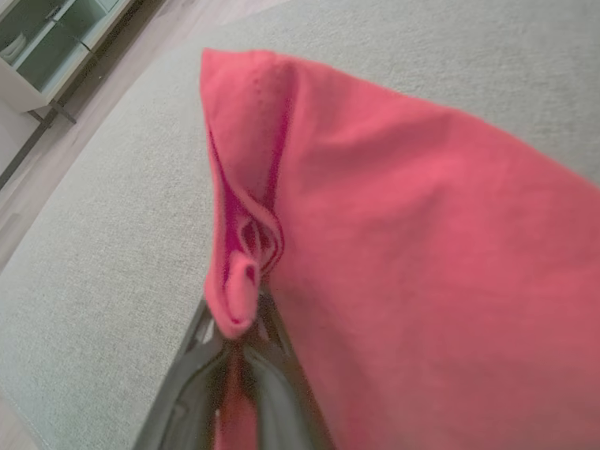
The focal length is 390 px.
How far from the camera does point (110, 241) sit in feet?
1.000

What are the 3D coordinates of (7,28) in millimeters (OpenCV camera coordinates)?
(-1282, -880, 1578)

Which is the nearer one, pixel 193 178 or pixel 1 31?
pixel 193 178

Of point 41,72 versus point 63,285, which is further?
point 41,72

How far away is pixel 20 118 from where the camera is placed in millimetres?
1924

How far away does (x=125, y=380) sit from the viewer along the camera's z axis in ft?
0.725

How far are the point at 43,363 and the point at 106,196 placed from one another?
162 mm

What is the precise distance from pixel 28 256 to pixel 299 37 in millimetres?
356

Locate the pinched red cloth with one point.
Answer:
(239, 294)

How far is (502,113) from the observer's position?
19.3 centimetres

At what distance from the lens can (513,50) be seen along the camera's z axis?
0.212m

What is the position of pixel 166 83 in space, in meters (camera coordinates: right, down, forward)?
(-0.153, -0.162, 0.440)

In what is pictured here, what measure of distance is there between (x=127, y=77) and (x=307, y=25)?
1701 mm

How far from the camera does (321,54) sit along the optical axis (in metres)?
0.297

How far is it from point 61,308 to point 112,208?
0.099 m

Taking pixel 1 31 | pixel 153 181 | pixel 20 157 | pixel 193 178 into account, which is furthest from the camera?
pixel 20 157

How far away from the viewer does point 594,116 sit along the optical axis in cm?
17.2

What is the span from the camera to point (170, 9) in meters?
1.978
